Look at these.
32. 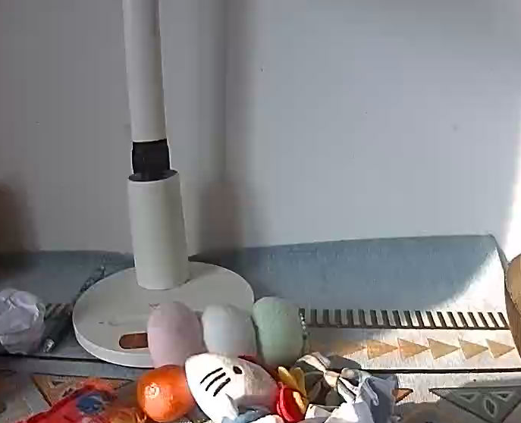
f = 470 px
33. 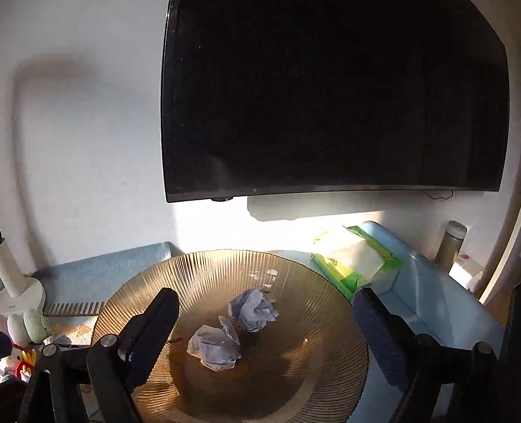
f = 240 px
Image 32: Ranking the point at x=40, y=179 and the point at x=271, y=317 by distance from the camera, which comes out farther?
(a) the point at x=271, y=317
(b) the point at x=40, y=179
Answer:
b
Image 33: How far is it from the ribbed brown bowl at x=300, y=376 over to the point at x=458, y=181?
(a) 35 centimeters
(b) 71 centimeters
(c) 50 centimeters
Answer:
c
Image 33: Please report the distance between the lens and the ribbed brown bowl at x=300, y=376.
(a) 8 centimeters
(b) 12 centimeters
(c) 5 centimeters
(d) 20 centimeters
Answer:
d
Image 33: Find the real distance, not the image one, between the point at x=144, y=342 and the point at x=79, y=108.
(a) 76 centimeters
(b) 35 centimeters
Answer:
b
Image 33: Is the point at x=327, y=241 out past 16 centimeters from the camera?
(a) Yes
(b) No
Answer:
a
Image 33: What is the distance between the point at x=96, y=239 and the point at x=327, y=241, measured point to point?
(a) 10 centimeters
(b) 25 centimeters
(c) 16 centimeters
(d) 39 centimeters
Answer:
d
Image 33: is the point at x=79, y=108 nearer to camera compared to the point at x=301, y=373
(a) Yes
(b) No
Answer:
b
